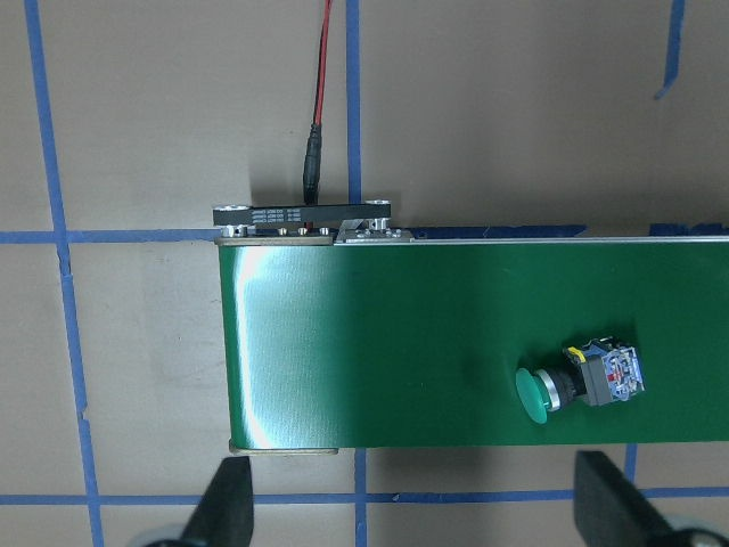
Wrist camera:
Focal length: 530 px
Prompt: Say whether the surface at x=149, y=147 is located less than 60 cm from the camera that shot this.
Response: Yes

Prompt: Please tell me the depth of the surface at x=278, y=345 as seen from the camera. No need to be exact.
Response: Approx. 37 cm

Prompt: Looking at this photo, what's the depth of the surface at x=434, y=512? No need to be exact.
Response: Approx. 48 cm

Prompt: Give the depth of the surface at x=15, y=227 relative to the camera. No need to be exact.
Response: Approx. 43 cm

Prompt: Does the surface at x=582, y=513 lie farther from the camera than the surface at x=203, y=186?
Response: No

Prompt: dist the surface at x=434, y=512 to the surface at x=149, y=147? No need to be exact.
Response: Approx. 39 cm

